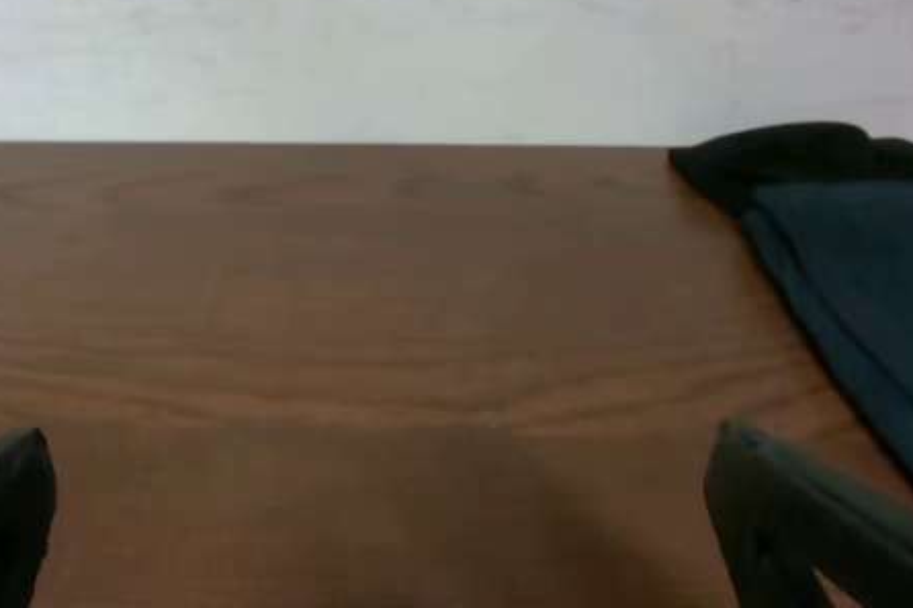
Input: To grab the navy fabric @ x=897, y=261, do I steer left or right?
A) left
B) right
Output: B)
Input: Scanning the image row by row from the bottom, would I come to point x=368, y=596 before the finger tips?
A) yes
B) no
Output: A)
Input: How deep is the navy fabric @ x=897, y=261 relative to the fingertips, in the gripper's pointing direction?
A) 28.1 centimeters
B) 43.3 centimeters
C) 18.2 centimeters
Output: A)
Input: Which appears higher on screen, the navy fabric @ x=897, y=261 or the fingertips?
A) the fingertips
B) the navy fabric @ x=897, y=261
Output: B)
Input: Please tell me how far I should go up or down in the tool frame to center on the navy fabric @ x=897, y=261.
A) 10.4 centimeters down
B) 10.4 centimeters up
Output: A)
